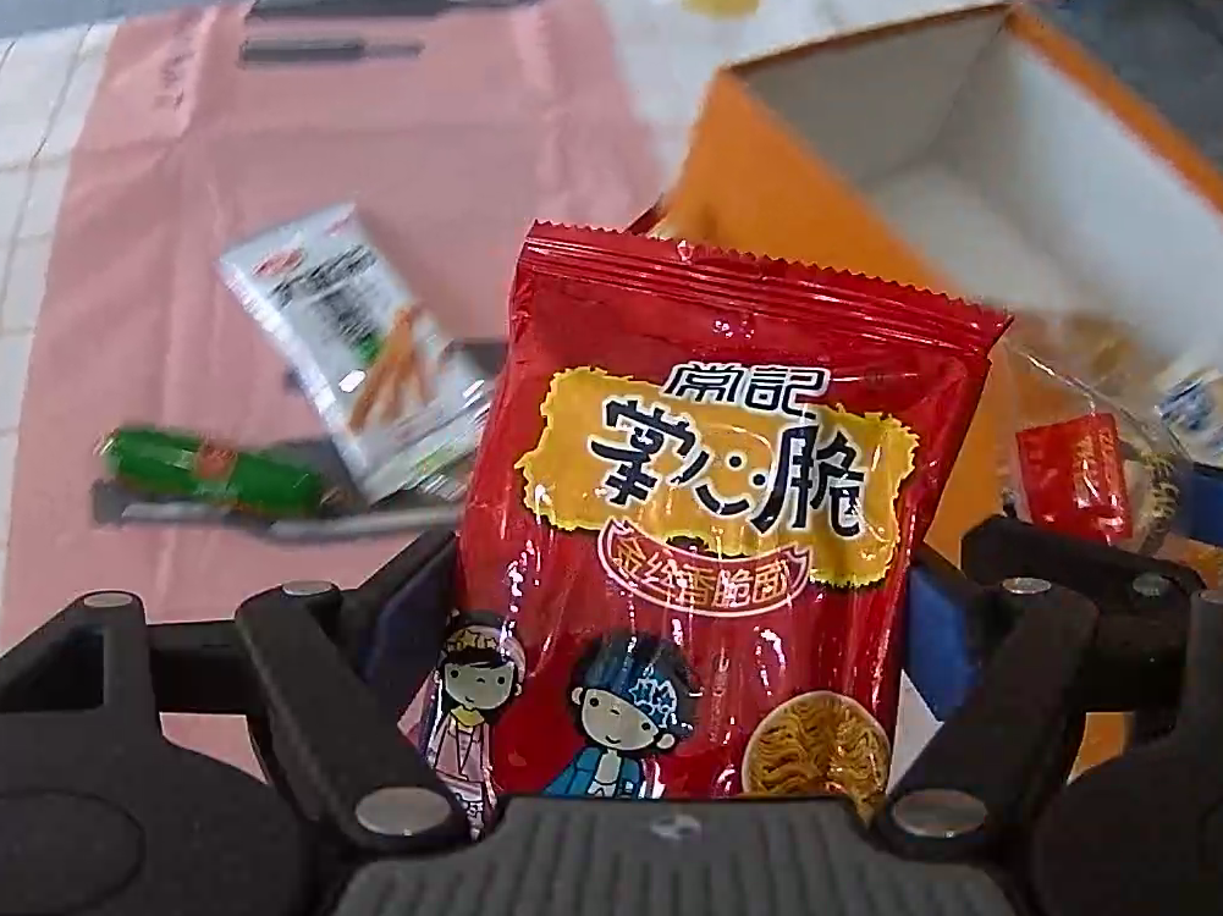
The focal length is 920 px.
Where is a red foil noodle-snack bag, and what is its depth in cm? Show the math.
Position in the image: (715, 464)
Edges: (466, 508), (902, 601)
Span in the image = √((902 − 466)² + (601 − 508)²) = 446 px
Actual span ≈ 6.5 cm
Distance from the camera = focal length × actual span / span in the image = 920 × 6.5 / 446 = 13.4 cm
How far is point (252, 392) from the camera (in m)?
0.321
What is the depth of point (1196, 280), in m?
0.405
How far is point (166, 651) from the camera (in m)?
0.080
